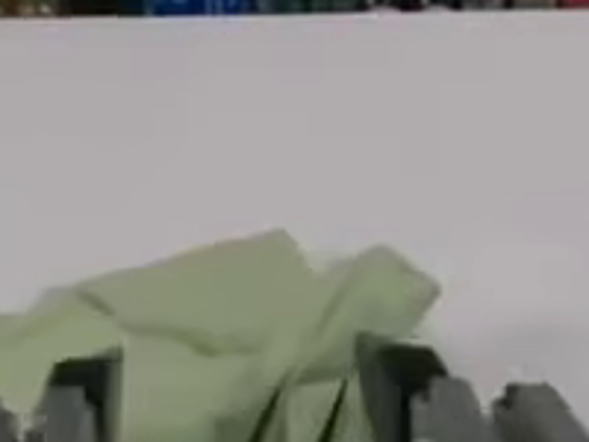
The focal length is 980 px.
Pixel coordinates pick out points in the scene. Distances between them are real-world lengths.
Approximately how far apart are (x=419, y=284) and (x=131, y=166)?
0.163 m

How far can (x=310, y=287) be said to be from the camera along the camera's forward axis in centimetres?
39.2

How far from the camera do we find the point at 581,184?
0.465 m

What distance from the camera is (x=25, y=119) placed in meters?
0.508

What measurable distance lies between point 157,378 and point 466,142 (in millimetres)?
219

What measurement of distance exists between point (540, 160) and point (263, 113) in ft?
0.466

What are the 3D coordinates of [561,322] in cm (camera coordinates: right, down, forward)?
(10.2, 3.9, 38.8)

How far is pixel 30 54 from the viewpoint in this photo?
0.568 metres

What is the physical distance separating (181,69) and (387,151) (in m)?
0.139

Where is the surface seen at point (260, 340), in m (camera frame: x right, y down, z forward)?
(-0.014, 0.044, 0.369)

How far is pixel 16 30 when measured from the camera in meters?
0.595

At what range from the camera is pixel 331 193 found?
17.95 inches

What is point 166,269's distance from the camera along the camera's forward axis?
40.1 cm

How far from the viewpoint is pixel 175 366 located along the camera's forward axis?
0.354m

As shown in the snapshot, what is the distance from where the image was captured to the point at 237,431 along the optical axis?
0.334 m

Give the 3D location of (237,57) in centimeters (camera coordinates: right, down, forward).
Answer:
(-3.5, -9.6, 56.5)

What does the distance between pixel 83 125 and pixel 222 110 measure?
0.073 metres
